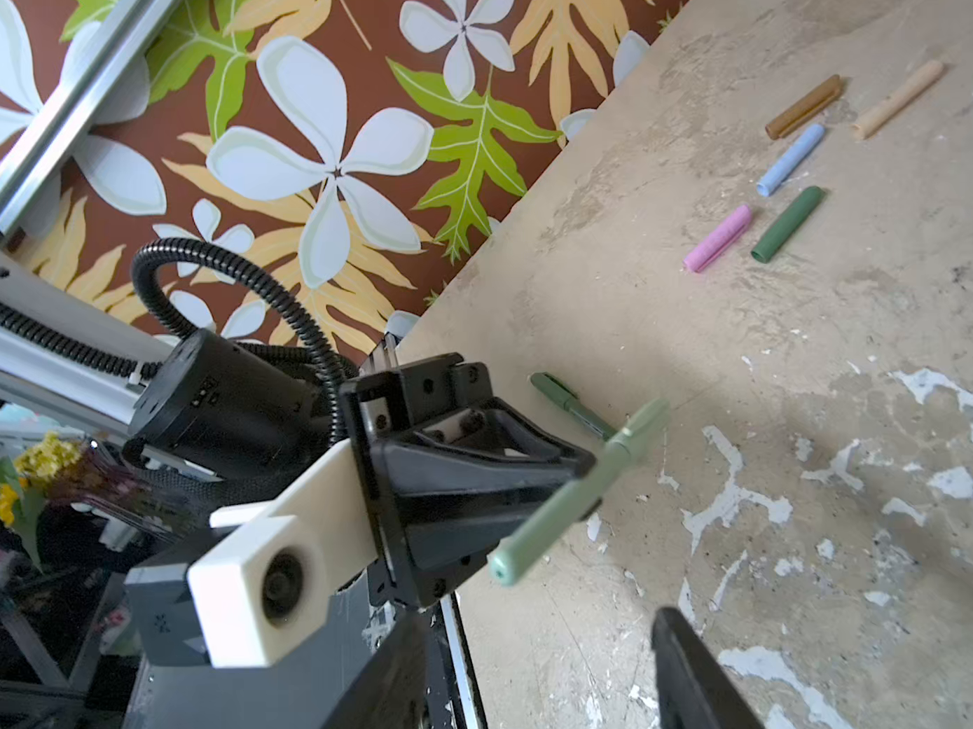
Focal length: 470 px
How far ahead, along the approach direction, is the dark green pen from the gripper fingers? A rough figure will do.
That'd be 0.26m.
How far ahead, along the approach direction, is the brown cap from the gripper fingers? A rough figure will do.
That'd be 0.36m.
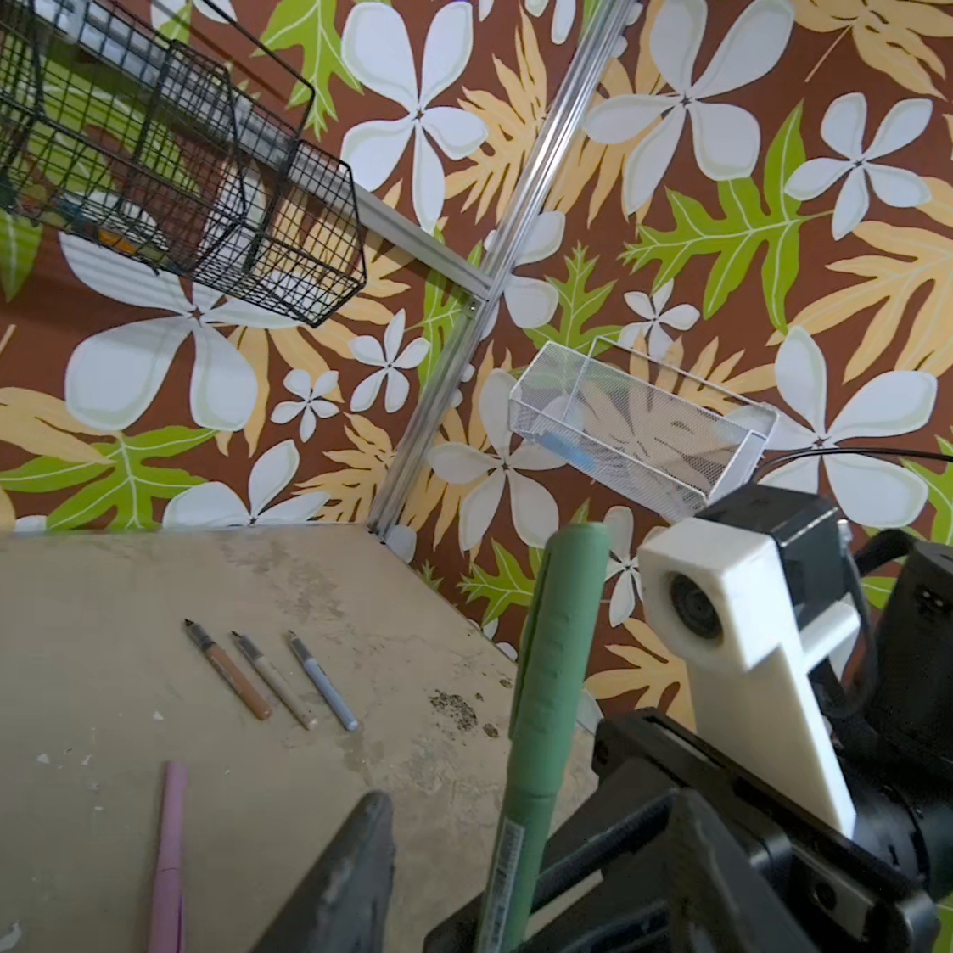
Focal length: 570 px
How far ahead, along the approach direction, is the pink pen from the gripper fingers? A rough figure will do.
That'd be 0.14m.
